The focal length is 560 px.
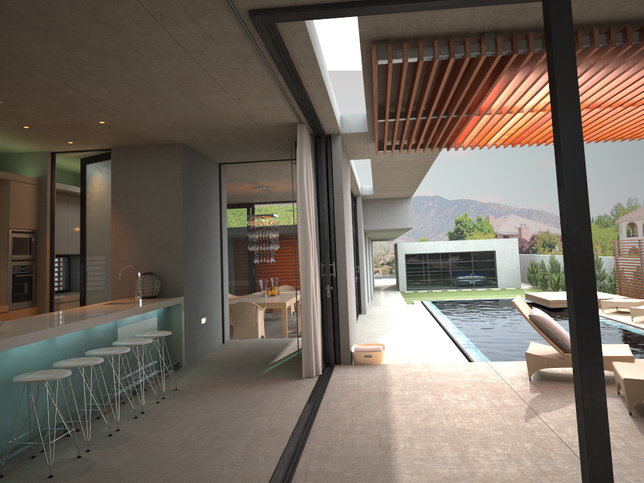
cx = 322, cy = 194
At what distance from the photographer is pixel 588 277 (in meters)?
3.02

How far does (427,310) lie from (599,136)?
955cm

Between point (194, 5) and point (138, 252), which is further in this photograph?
point (138, 252)

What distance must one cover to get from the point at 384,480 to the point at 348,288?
13.1 feet

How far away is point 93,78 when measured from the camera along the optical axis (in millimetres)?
4720

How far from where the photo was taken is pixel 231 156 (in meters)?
8.68

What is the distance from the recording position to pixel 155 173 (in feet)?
24.7

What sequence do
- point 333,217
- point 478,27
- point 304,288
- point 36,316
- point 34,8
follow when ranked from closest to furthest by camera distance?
point 34,8, point 478,27, point 36,316, point 304,288, point 333,217

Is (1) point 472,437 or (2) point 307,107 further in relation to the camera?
(2) point 307,107

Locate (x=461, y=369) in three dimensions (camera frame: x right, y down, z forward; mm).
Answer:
(1634, 2039, 6490)

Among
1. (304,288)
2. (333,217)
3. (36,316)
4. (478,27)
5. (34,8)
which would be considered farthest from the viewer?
(333,217)

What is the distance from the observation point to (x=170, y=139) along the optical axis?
23.8 feet

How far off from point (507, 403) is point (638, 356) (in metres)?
4.51

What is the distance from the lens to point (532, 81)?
15.5 ft

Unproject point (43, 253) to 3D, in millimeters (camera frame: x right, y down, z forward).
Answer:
(-3792, 803, 7574)

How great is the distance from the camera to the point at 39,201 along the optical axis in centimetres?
766

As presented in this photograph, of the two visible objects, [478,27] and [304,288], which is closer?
[478,27]

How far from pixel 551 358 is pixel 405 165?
17.1ft

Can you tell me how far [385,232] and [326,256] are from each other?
13315mm

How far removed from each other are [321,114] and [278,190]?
7.38 m

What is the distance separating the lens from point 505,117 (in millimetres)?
6200

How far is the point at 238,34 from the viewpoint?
3.92 metres

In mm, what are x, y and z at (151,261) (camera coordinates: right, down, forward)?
(-2276, 894, 7408)
